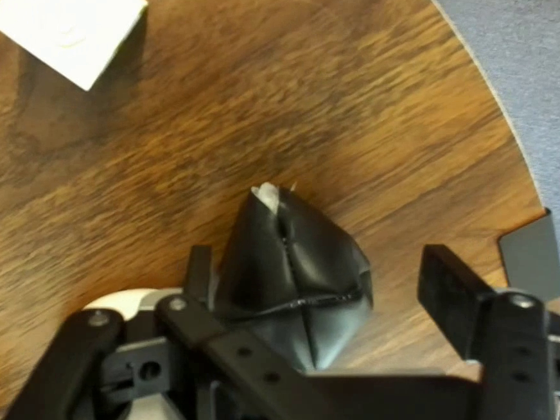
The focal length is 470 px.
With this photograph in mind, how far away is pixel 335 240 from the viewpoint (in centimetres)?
16.8

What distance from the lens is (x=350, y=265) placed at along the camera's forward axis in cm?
16.6

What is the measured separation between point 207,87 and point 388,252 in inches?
4.27

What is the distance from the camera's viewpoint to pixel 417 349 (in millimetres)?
244

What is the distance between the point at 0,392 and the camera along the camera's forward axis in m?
0.198

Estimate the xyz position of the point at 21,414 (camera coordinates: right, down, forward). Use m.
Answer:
(-0.046, 0.036, 0.079)

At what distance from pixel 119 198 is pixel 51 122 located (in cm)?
3.6

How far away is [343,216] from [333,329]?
57 millimetres

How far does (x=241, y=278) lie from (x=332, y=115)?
0.072 meters

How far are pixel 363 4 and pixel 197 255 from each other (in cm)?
10.5

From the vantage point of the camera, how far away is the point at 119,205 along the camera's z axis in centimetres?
17.7

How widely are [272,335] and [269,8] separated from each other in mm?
110

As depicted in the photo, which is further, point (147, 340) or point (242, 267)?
point (242, 267)

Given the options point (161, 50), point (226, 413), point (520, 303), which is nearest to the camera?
point (226, 413)

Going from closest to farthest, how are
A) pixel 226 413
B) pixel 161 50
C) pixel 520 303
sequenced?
pixel 226 413, pixel 520 303, pixel 161 50

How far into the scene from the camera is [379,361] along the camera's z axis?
242 millimetres

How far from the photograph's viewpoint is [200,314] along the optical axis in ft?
0.374

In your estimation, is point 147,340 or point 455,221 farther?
point 455,221

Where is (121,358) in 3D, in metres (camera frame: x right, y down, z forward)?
(-0.036, 0.034, 0.105)

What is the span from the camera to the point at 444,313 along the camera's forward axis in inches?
5.87

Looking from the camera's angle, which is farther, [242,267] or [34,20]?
[242,267]

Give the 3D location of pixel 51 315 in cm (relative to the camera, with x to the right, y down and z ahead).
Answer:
(-9.5, 4.4, 18.8)

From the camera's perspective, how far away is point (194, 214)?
7.31 inches
